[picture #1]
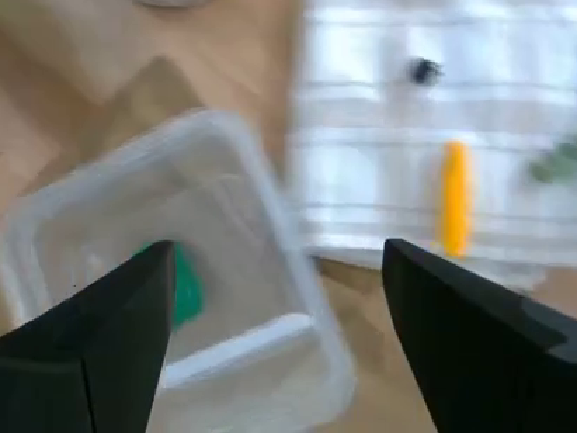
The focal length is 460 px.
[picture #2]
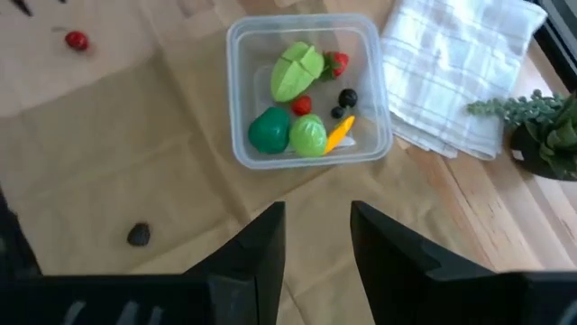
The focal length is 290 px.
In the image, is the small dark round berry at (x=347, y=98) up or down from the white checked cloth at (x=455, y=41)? down
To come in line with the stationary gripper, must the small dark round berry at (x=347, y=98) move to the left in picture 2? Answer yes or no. yes
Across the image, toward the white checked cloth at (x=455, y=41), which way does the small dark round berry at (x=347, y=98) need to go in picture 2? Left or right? right
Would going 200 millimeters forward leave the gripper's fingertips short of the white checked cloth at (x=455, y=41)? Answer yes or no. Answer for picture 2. yes
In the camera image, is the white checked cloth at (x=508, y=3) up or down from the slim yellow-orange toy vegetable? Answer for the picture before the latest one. up
